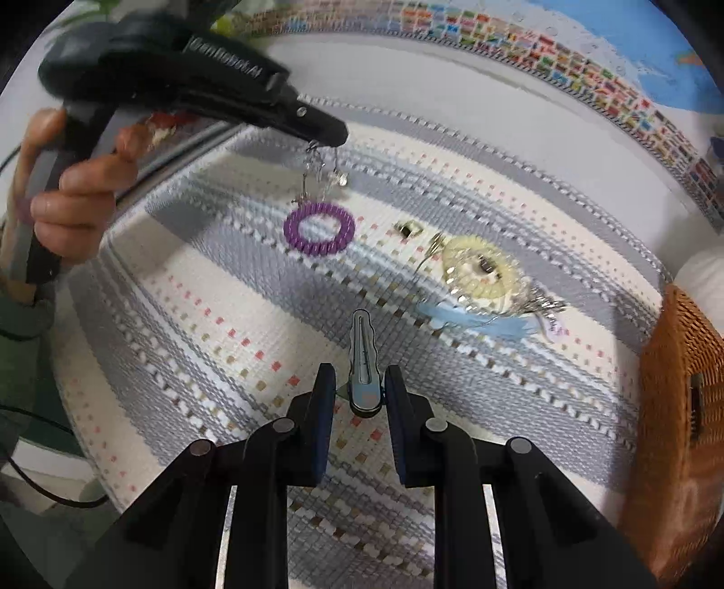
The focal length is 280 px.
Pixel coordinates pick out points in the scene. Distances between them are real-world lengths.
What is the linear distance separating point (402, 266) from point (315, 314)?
0.221ft

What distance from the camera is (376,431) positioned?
0.427 feet

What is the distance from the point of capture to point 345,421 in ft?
0.435

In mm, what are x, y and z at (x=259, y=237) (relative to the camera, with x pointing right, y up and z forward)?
(-76, 48, 196)

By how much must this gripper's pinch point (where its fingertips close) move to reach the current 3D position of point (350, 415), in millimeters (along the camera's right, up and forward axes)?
(-6, -21, 5)

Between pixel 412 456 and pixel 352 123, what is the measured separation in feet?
1.155

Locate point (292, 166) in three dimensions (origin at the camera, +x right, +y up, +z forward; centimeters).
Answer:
(-6.8, 13.6, 25.0)

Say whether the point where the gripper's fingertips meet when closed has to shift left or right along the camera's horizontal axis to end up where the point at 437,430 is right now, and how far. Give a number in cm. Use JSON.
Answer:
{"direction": "right", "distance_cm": 2.1}

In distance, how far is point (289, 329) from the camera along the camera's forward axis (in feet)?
0.518

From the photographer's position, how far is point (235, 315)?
161 millimetres

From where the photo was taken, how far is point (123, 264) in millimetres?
181

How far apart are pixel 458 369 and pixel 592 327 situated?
133 mm

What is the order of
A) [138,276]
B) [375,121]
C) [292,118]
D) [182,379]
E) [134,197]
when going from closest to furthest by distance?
[292,118] → [182,379] → [138,276] → [134,197] → [375,121]

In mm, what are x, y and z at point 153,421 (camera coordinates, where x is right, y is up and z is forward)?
(-123, -71, 121)

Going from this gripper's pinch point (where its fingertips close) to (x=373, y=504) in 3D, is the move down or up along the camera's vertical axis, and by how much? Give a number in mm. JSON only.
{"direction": "down", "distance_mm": 62}

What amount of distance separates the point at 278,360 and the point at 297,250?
3.18 inches

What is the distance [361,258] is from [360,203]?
0.200ft

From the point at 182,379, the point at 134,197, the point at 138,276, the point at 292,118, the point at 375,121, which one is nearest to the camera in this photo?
the point at 292,118

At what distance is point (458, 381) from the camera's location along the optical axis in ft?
0.475

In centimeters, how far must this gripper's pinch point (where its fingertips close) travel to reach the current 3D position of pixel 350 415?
2.3

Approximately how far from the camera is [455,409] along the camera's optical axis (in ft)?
0.449

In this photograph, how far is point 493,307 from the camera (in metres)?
0.171

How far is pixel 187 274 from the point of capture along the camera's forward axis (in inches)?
6.98

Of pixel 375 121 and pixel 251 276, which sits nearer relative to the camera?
pixel 251 276

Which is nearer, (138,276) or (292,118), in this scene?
(292,118)

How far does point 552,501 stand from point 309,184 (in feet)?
0.866
